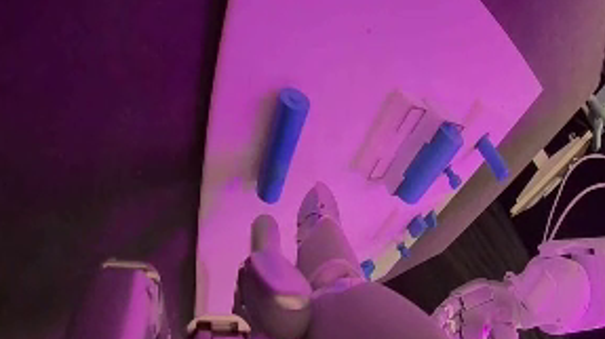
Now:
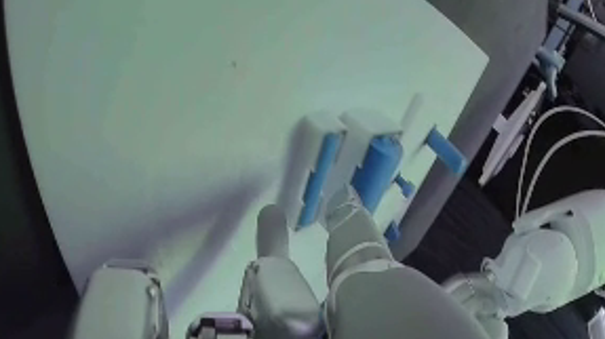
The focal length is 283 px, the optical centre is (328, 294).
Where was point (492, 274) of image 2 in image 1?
[512, 286]
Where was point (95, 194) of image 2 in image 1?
[252, 79]
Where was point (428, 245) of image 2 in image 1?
[452, 254]
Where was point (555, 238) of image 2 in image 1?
[573, 267]
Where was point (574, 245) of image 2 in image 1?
[590, 279]
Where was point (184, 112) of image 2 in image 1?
[329, 49]
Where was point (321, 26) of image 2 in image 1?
[428, 24]
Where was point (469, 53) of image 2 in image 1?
[526, 80]
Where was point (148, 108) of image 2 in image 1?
[309, 34]
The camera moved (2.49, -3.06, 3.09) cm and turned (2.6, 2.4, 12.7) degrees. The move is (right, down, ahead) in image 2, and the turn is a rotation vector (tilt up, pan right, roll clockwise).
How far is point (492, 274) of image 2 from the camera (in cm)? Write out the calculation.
Match in image 1: (512, 286)
Lens distortion: too large to triangulate
Estimated depth ≈ 34.9 cm
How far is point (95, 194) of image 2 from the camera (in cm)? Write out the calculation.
Match in image 1: (252, 79)
Lens distortion: too large to triangulate
Estimated depth ≈ 6.9 cm
